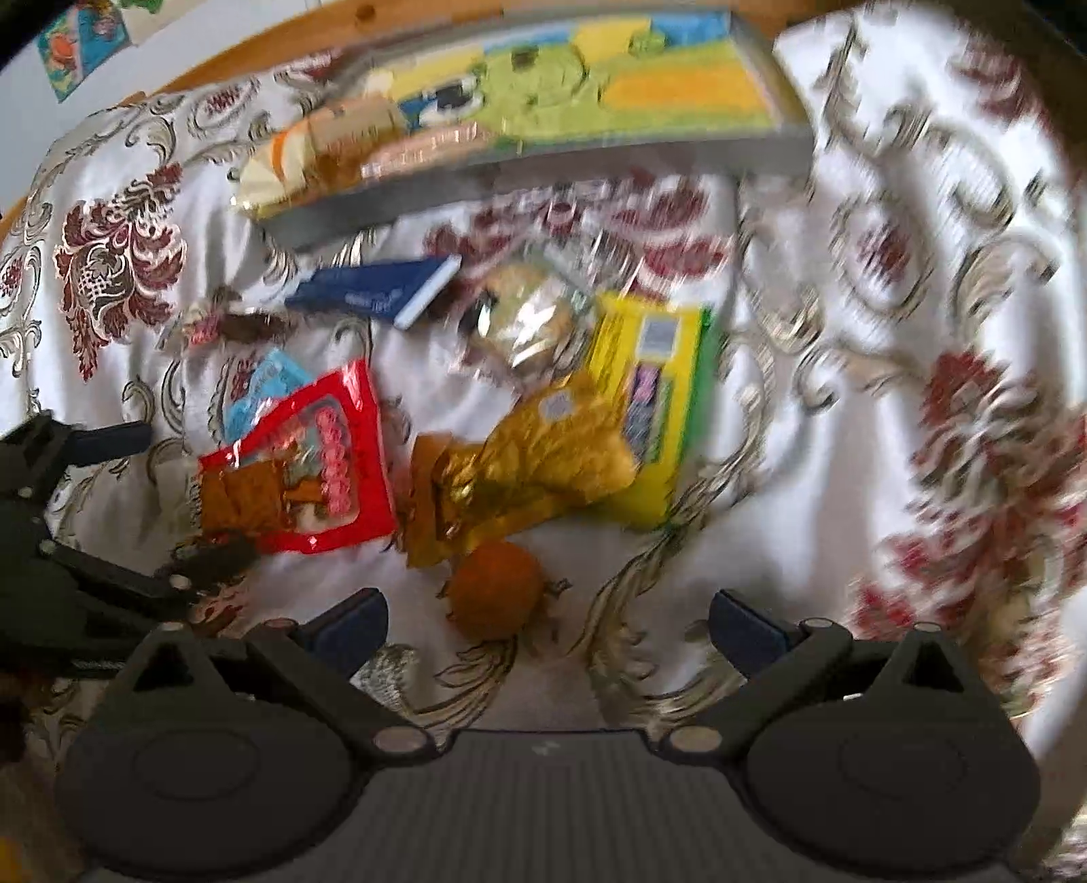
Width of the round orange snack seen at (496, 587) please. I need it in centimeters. 3.4cm.
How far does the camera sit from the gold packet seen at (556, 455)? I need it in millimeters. 206mm.
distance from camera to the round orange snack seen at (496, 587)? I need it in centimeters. 18.2cm.
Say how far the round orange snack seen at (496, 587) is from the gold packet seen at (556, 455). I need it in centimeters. 5.9cm.
